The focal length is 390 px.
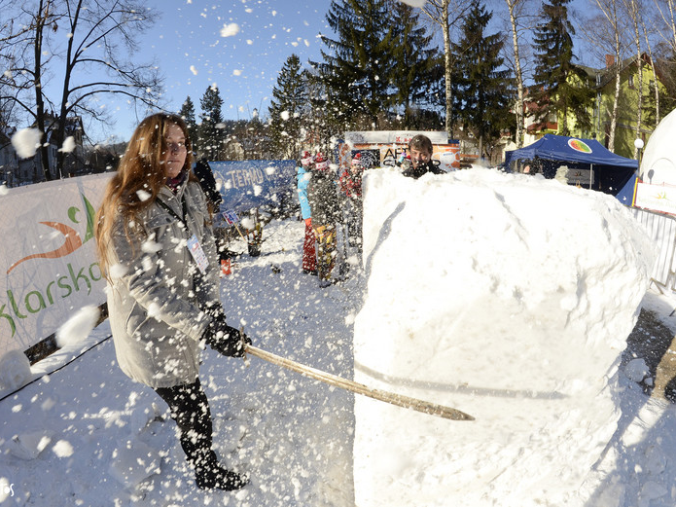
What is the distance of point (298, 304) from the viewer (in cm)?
453

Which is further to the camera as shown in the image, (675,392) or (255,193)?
(255,193)

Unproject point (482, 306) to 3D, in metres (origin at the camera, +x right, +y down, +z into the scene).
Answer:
(0.52, 0.19, 1.41)

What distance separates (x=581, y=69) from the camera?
2537 cm

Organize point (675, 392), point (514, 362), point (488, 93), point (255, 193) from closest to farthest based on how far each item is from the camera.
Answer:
point (514, 362)
point (675, 392)
point (255, 193)
point (488, 93)

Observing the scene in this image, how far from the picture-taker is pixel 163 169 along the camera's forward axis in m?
1.67

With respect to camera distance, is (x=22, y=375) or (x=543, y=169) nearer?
(x=22, y=375)

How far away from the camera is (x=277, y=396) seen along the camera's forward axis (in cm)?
275

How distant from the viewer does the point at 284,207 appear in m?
13.5

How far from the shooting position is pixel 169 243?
1.64 meters

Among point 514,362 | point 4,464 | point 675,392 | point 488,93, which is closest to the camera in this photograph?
point 514,362

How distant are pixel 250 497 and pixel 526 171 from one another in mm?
13823

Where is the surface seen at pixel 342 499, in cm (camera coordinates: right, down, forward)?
(2, 124, 196)

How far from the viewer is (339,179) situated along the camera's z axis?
732 centimetres

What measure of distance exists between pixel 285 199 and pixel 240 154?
11.4 metres

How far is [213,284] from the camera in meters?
2.00

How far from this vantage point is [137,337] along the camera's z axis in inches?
66.1

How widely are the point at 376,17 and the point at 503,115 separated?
1096 centimetres

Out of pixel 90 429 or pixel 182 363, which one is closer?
pixel 182 363

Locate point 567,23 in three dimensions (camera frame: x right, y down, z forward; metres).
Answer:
(14.38, -14.41, 24.53)

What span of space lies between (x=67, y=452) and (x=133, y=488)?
0.57m

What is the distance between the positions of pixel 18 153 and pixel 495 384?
39.1 feet

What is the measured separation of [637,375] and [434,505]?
91.9 inches
